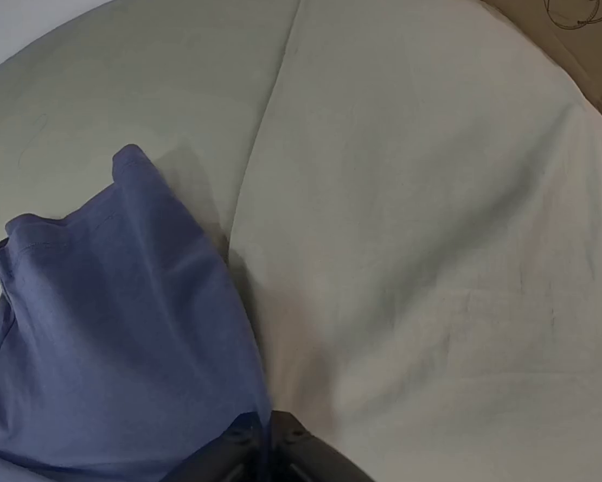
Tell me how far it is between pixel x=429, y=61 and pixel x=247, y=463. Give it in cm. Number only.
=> 30.7
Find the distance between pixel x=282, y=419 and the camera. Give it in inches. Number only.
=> 3.6
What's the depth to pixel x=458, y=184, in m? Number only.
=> 0.168
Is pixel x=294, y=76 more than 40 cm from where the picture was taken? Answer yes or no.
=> no
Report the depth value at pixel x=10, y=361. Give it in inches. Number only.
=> 4.8
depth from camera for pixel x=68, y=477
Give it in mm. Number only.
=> 94
